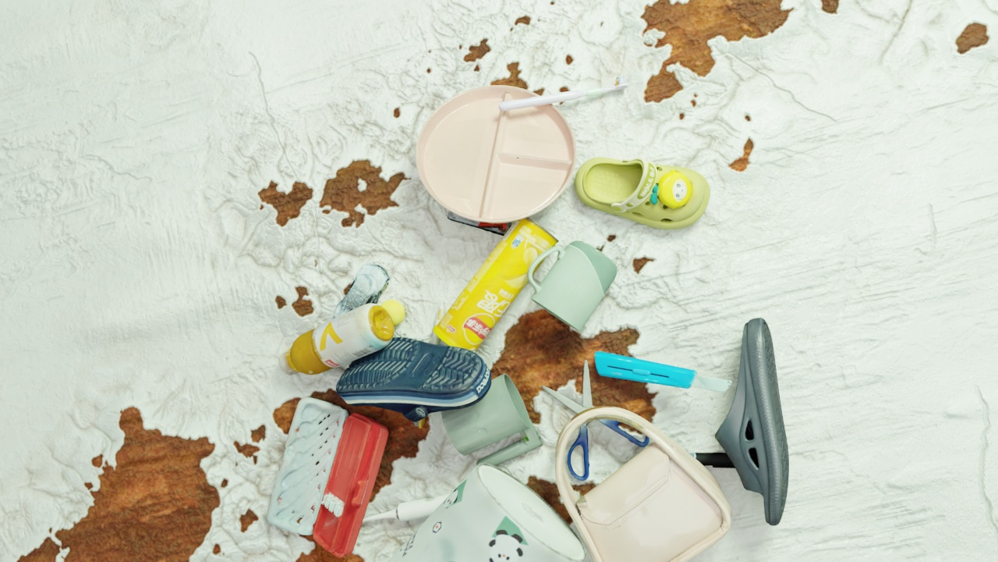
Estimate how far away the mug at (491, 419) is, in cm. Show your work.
Edges: (449, 439), (525, 405)
Real size parallel to the image plane: about 11.9 cm
Size in the image = sqrt((525 - 449)^2 + (439 - 405)^2) = 83 px
Focal length: about 720 px
Depth = focal length * real size / size in the image = 720 * 11.9 / 83 = 103.2 cm
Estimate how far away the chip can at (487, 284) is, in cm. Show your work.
Edges: (539, 227), (449, 345)
Real size parallel to the image plane: about 21.3 cm
Size in the image = sqrt((539 - 449)^2 + (345 - 227)^2) = 148 px
Depth = focal length * real size / size in the image = 720 * 21.3 / 148 = 103.6 cm
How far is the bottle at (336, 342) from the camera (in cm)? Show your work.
Edges: (284, 368), (404, 310)
Real size parallel to the image plane: about 19.4 cm
Size in the image = sqrt((404 - 284)^2 + (368 - 310)^2) = 133 px
Depth = focal length * real size / size in the image = 720 * 19.4 / 133 = 105.0 cm
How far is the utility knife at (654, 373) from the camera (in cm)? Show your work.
Edges: (594, 362), (729, 386)
Real size parallel to the image plane: about 18.7 cm
Size in the image = sqrt((729 - 594)^2 + (386 - 362)^2) = 137 px
Depth = focal length * real size / size in the image = 720 * 18.7 / 137 = 98.3 cm
